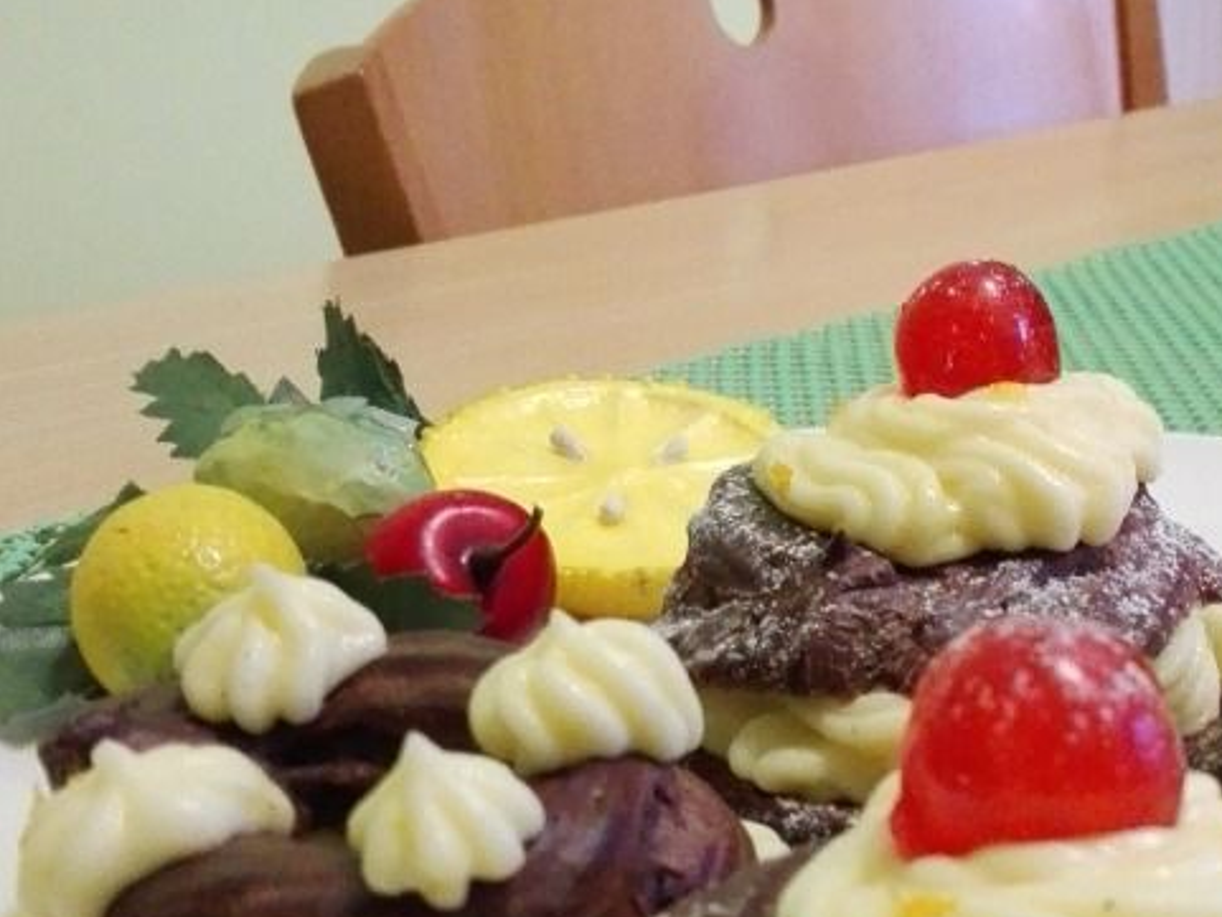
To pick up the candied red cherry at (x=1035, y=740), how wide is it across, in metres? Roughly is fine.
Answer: 0.02
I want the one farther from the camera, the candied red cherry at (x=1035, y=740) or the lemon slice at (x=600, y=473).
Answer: lemon slice
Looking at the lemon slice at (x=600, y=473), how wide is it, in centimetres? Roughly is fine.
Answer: 5
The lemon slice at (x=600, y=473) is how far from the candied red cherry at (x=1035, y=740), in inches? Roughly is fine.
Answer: 8
